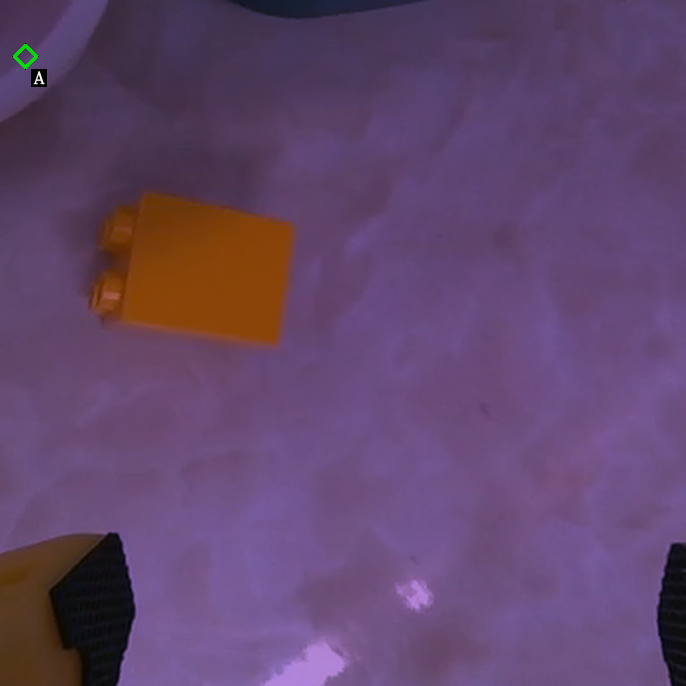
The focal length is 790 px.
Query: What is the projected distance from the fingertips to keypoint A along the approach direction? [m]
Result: Still 0.078 m.
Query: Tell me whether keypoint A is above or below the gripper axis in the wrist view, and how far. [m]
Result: Shift 0.048 m up to line up.
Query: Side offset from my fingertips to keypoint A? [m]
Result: Should be 0.068 m left.
